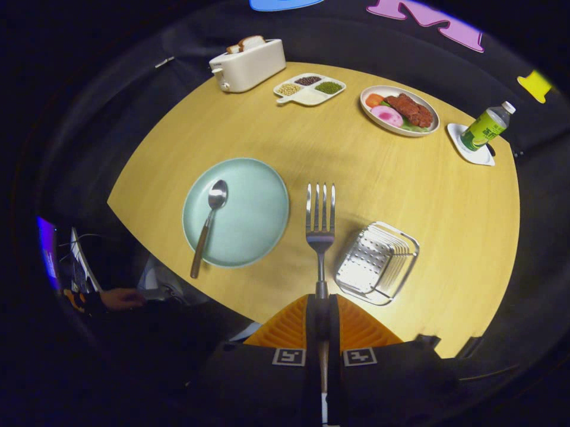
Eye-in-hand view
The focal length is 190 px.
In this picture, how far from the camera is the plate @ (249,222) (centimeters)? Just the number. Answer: 33.3
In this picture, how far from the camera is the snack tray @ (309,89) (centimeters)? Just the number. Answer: 40.6
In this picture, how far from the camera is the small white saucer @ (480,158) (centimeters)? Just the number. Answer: 26.7
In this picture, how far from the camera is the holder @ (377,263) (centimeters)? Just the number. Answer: 27.2
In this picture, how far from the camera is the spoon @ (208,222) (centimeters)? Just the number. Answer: 33.5
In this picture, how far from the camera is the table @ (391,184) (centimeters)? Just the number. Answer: 30.9
